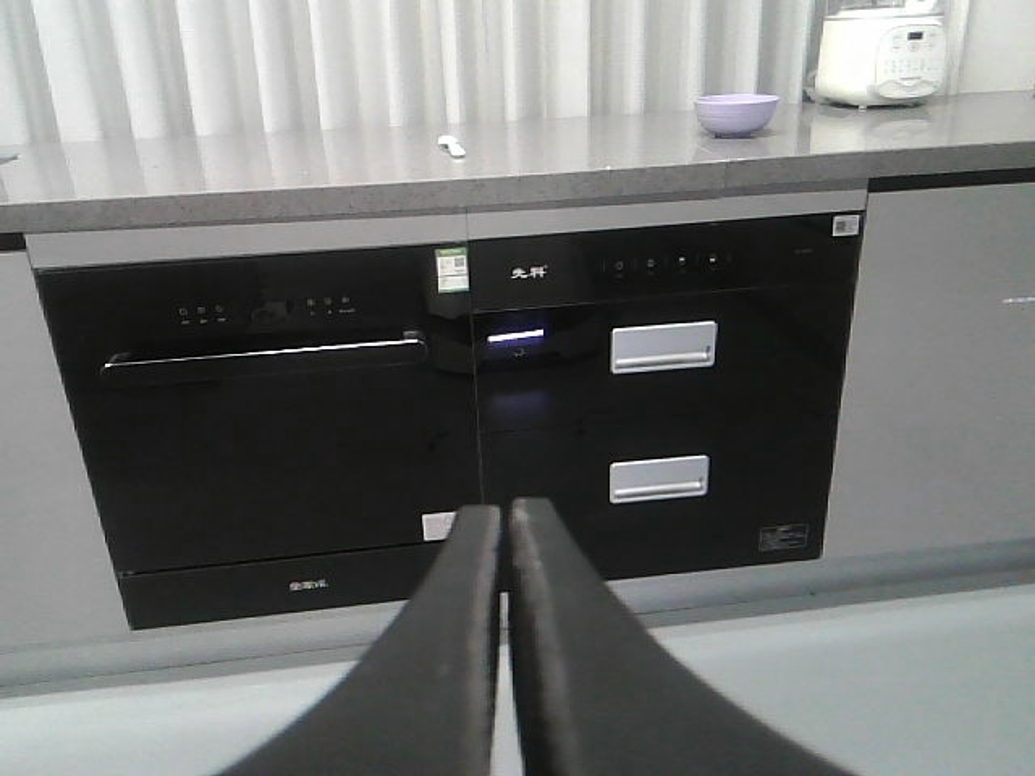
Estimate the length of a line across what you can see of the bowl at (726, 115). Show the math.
Actual span ~ 11.4 cm
Opposite edges: (697, 115), (772, 115)
Span in the image = 772 - 697 = 75 px
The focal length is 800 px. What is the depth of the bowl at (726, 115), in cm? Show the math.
Distance = focal length * actual span / span in the image = 800 * 11.4 / 75 = 121.6 cm
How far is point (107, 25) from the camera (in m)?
1.577
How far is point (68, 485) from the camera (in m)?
1.207
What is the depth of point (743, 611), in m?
1.465
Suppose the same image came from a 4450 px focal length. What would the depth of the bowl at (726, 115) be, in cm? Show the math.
Distance = focal length * actual span / span in the image = 4450 * 11.4 / 75 = 676.4 cm
